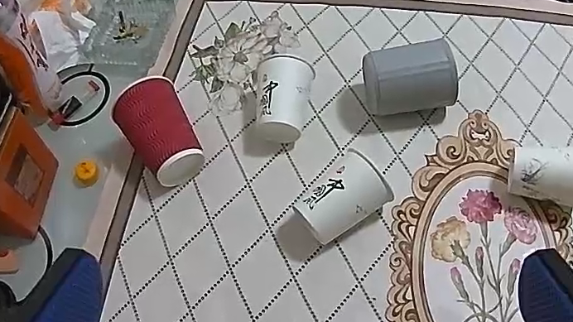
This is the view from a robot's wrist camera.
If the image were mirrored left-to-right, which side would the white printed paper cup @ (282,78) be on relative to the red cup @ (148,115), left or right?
left

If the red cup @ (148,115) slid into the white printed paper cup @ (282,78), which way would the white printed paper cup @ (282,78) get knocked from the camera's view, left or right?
right

